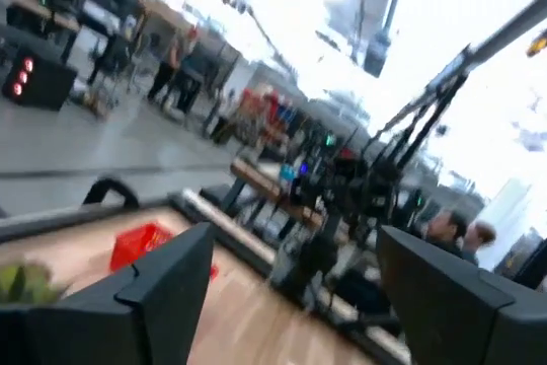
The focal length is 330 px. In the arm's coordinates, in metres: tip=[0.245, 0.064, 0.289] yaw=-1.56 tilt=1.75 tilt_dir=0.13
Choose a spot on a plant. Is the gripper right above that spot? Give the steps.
Plant: at (16, 283)
Going straight down, the gripper lands: below the picture
Gap right in the picture ≈ -0.137 m
Gap up in the picture ≈ 0.139 m
Picture right, in the arm's axes = (cos(yaw), sin(yaw)) = (cos(-1.56), sin(-1.56)) = (0.011, -1.000)
Picture up, in the arm's axes = (-sin(yaw), cos(yaw)) = (1.000, 0.011)
Move = gap right · picture right + gap up · picture up = -0.137 · (0.011, -1.000) + 0.139 · (1.000, 0.011) = (0.137, 0.139) m
Target = tip + move = (0.245, 0.064) + (0.137, 0.139) = (0.382, 0.203) m
Distance to move = √(0.137² + 0.139²) = 0.195 m
Lined up (within 0.02 m)? 0.195 ≥ 0.02, so no
